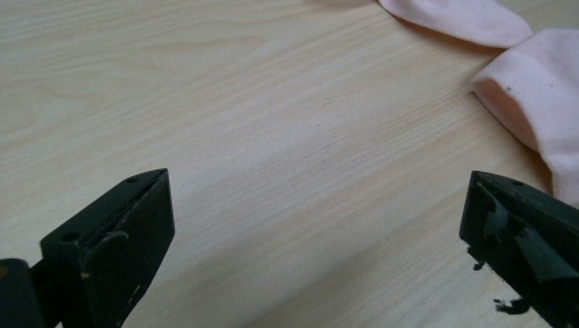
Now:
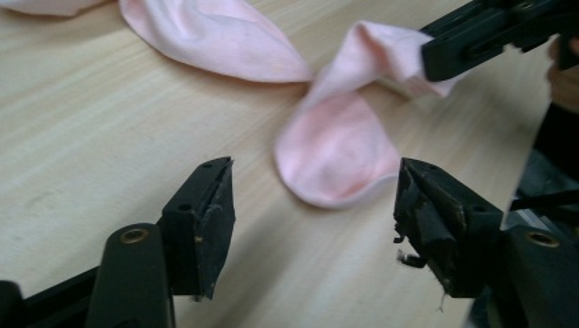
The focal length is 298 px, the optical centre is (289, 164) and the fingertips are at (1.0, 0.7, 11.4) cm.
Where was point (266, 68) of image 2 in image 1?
[498, 34]
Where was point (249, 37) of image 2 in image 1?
[486, 8]
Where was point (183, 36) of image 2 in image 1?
[428, 5]
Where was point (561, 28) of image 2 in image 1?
out of view
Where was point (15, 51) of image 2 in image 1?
[305, 14]
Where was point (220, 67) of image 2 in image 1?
[457, 31]
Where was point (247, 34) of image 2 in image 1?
[484, 5]
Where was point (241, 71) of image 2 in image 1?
[475, 36]
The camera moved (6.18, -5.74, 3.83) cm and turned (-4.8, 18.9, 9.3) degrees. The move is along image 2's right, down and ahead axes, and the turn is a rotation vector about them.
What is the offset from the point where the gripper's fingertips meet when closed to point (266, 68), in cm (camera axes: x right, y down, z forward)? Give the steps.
In image 1: (498, 34)
Lens distortion: small
With the camera's turn undone = (498, 34) rotated by (4.8, -18.9, -9.3) degrees = (359, 3)
Shift in x = 359 - 266 = 93 px
Pixels from centre = 359 - 289 = 70 px
Depth = (focal length · move right - pixels from centre · move ahead) / shift = (298 · 6.18 - 70 · 3.83) / 93 = (1841.64 - 268.1) / 93 = 1573.54 / 93 = 16.9 cm
Right of the camera = (x - centre x) · depth / focal length = (266 - 289) · 16.9 / 298 = -1.3 cm
Down from the camera = (y - centre y) · depth / focal length = (68 - 164) · 16.9 / 298 = -5.4 cm
Offset = (right, down, depth) - fingertips = (-1.3, -5.4, 16.9) - (1.0, 0.7, 11.4) = (-2.3, -6.1, 5.5) cm
If I closed now, would that point be between the fingertips? no
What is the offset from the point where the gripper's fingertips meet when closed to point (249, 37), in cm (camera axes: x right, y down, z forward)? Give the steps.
In image 1: (486, 8)
Lens distortion: small
With the camera's turn undone = (486, 8) rotated by (4.8, -18.9, -9.3) degrees = (347, -22)
Shift in x = 347 - 249 = 98 px
Pixels from centre = 347 - 289 = 58 px
Depth = (focal length · move right - pixels from centre · move ahead) / shift = (298 · 6.18 - 58 · 3.83) / 98 = (1841.64 - 222.14) / 98 = 1619.5 / 98 = 16.5 cm
Right of the camera = (x - centre x) · depth / focal length = (249 - 289) · 16.5 / 298 = -2.2 cm
Down from the camera = (y - centre y) · depth / focal length = (37 - 164) · 16.5 / 298 = -7.0 cm
Offset = (right, down, depth) - fingertips = (-2.2, -7.0, 16.5) - (1.0, 0.7, 11.4) = (-3.2, -7.7, 5.1) cm
If I closed now, would that point be between the fingertips? no
